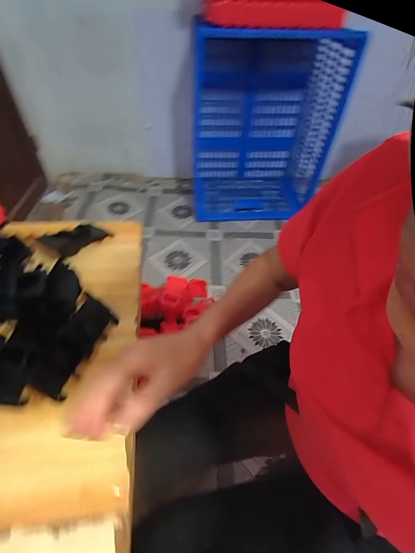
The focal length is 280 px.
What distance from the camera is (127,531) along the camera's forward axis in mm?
290

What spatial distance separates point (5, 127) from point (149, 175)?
2.592 feet

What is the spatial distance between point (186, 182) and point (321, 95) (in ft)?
2.867

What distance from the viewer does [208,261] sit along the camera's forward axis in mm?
1341

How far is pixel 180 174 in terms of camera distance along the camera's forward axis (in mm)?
1898

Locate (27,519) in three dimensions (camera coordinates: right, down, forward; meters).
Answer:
(-0.190, 0.257, 0.293)

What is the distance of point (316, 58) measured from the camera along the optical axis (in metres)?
1.458

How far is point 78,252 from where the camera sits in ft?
1.790

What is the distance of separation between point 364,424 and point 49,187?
77.32 inches

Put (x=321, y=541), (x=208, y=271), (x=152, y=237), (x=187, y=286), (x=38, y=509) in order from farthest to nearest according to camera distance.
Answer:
1. (x=152, y=237)
2. (x=208, y=271)
3. (x=187, y=286)
4. (x=321, y=541)
5. (x=38, y=509)

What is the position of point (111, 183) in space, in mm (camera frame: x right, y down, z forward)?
(-590, -575, 1711)

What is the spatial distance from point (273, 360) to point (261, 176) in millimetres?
1629

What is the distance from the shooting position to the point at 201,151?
5.590ft

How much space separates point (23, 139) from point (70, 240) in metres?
1.166

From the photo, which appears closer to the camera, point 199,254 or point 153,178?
point 199,254

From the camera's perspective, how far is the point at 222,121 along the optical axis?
1640 millimetres

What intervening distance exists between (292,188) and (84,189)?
1.232 metres

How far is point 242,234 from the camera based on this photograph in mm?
1503

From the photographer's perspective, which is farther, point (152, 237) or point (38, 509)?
point (152, 237)

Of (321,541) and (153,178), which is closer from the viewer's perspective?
(321,541)

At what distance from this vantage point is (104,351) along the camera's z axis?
41.5 centimetres

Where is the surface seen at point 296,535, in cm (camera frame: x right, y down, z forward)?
(12.1, 35.3, 37.8)

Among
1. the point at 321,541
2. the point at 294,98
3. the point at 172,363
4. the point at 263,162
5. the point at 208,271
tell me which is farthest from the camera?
the point at 263,162
